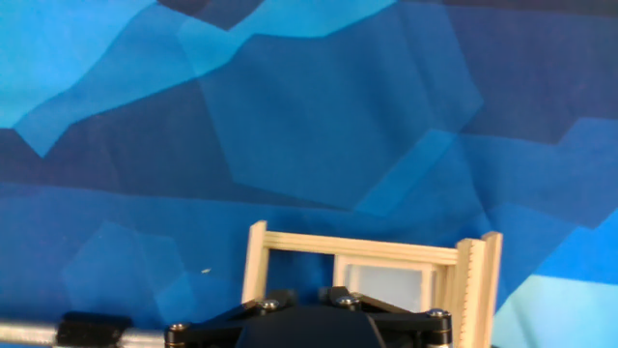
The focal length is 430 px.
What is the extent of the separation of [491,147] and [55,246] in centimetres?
28.7

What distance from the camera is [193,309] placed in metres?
0.281

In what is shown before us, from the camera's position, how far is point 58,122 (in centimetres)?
28.2

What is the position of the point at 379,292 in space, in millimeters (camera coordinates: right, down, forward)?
(43, 71, 277)

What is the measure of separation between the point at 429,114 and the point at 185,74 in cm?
15.8

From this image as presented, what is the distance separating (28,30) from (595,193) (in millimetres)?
379

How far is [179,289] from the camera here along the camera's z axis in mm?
282

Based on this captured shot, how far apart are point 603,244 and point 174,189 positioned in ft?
0.904

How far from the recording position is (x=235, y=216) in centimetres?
28.1

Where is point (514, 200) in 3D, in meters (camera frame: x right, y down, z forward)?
(0.128, 0.013, 0.278)

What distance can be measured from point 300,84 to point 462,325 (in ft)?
0.583

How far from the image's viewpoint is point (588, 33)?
27.7 cm

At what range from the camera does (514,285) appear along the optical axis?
0.278 m

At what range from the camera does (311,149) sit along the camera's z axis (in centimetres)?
28.0

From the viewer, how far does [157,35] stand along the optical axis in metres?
0.281

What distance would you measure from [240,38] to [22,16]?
14.4 centimetres

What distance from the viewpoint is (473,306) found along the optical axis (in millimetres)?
260

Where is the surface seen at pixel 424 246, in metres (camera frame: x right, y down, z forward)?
(0.069, 0.042, 0.272)
